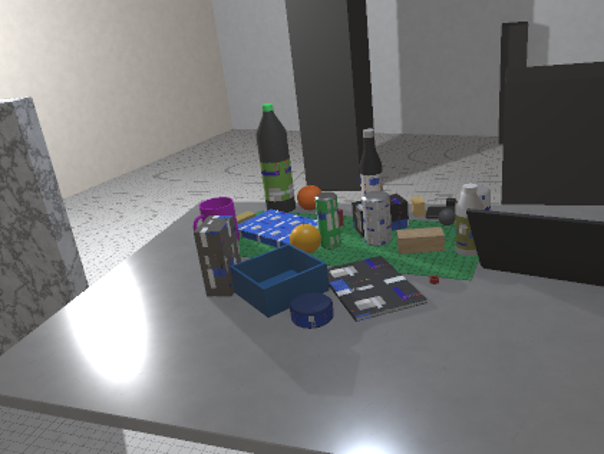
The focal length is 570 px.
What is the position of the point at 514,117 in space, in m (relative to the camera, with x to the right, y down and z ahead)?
(0.917, -0.474, 2.482)

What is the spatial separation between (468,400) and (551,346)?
201 mm

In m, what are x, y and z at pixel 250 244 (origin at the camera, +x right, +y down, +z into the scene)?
(-0.136, 0.047, 1.476)

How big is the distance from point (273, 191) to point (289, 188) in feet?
0.155

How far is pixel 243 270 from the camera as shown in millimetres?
1238

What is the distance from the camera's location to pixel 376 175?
5.015 feet

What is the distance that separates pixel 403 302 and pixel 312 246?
12.34 inches

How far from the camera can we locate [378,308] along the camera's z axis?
1.104 m

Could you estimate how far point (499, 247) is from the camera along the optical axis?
1.137 metres

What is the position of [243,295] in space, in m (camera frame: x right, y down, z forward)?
(-0.127, 0.147, 1.210)

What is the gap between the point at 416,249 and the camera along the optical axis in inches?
52.00

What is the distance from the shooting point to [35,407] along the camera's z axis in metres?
0.974

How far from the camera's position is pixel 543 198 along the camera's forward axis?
2.582 m

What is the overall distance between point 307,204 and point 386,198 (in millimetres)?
339

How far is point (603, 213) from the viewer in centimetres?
141.3

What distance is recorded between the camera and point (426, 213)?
4.982 feet

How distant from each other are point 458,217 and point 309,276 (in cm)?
36.6
